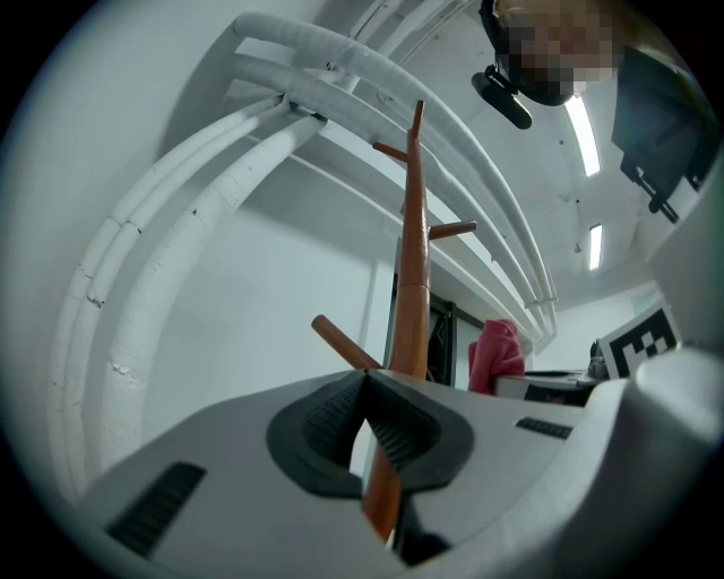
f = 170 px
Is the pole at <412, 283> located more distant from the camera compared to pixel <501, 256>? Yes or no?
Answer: No.
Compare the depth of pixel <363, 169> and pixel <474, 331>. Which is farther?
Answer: Pixel <474, 331>.
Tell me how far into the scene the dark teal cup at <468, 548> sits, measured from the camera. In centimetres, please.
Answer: Not in view.
